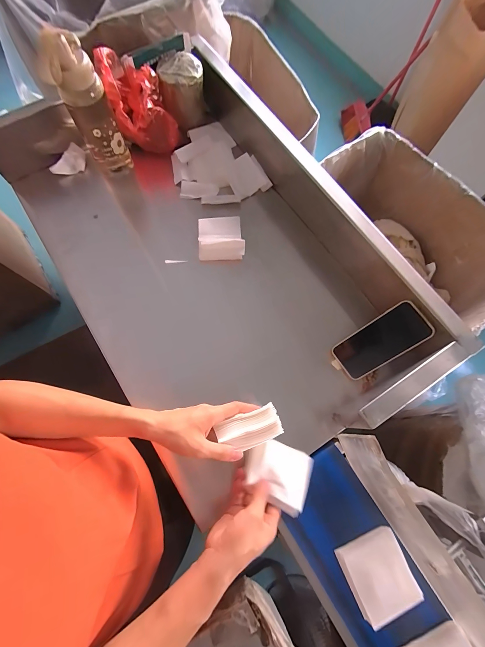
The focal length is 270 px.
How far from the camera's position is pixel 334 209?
1.946ft

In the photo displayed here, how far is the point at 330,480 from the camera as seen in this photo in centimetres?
49.2

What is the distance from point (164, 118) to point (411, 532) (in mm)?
868

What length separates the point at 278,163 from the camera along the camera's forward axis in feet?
2.145

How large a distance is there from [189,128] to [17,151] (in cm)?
37.9

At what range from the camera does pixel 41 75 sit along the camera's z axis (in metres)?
0.453

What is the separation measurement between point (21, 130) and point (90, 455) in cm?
66.5

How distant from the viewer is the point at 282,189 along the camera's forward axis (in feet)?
2.087

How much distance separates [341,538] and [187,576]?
25.5 centimetres

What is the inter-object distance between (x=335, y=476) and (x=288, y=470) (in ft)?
0.491

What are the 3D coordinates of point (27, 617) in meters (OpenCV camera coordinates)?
(-0.145, 0.200, 0.157)

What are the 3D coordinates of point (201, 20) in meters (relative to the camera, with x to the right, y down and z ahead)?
(-0.099, -0.688, 0.700)

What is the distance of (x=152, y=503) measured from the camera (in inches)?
15.47

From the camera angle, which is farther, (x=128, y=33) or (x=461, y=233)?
(x=461, y=233)

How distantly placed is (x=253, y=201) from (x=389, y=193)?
533mm

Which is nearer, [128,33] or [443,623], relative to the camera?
[443,623]

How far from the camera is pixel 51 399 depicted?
337 millimetres

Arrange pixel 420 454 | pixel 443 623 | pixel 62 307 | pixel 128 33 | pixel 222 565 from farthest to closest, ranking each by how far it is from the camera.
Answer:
pixel 62 307 > pixel 420 454 > pixel 128 33 > pixel 443 623 > pixel 222 565

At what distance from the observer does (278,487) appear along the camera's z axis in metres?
0.388

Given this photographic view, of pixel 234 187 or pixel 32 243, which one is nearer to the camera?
pixel 234 187

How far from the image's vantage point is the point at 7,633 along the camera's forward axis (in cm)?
14.5

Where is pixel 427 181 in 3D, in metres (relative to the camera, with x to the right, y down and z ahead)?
(0.529, -0.392, 0.836)

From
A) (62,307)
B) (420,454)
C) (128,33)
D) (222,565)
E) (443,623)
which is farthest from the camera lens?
(62,307)
